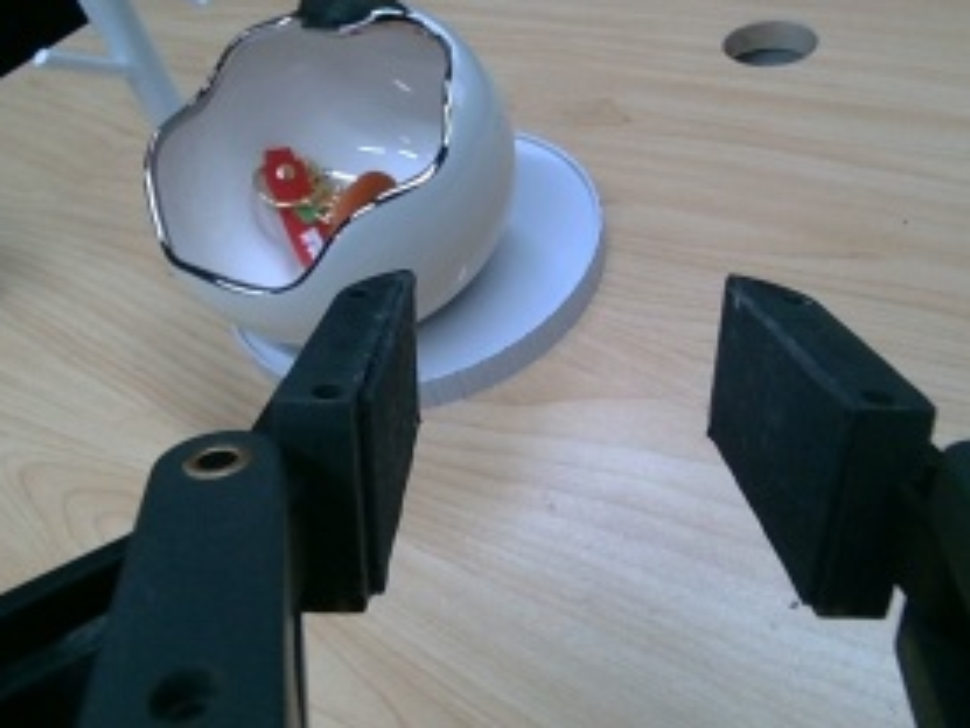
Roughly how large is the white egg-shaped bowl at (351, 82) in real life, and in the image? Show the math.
Real size ≈ 12.1 cm
Opposite edges: (209, 302), (467, 45)
Size in pixels = √((467 − 209)² + (302 − 45)²) = 364 px
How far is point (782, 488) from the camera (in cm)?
8.6
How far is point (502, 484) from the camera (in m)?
0.259
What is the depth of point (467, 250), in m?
0.259
